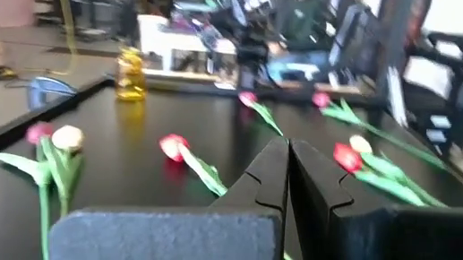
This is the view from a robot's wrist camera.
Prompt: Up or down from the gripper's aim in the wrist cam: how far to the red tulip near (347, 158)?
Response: 7.4 inches down

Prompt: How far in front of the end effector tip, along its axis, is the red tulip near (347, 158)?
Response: 12.1 inches

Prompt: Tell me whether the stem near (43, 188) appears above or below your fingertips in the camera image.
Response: below

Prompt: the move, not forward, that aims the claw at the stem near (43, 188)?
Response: 10.9 inches left, 6.4 inches down

